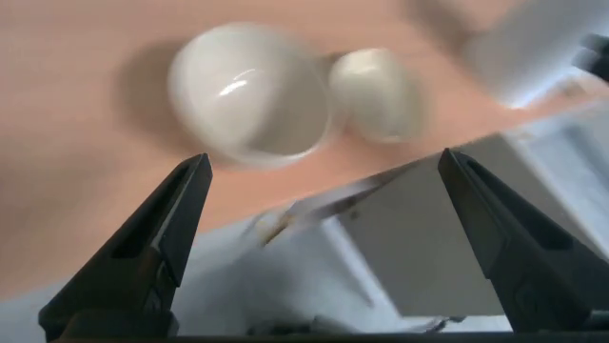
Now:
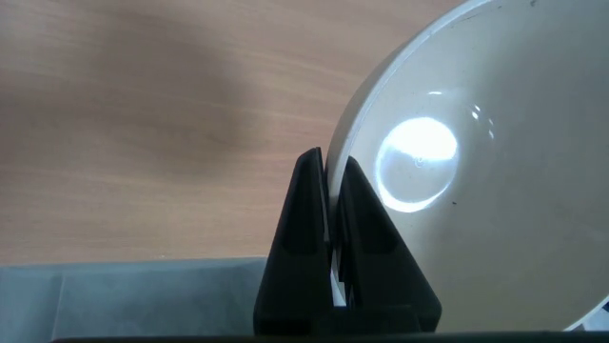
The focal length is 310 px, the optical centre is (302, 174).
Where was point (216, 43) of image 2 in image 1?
[127, 35]
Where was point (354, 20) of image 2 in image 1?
out of view
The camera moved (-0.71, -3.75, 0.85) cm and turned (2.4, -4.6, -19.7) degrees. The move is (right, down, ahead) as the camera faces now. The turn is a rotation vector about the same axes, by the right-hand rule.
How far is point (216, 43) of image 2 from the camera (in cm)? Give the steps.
Same point in image 1: (127, 35)
Lens distortion: small
Corrected for the turn = (127, 35) rotated by (-2.4, 4.6, 19.7) degrees = (212, 11)
Disparity in y = 11 - 43 = -32 px
Pixels from centre = 11 - 174 = -163 px
Depth = (focal length * move down - pixels from centre * move ahead) / disparity = (310 * (-3.75) - (-163) * 0.85) / (-32) = (-1162.5 - (-138.55)) / (-32) = -1023.95 / (-32) = 32.0 cm
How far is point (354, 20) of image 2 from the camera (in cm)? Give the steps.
Same point in image 1: out of view, so can't triangulate
Estimated depth: about 42.9 cm
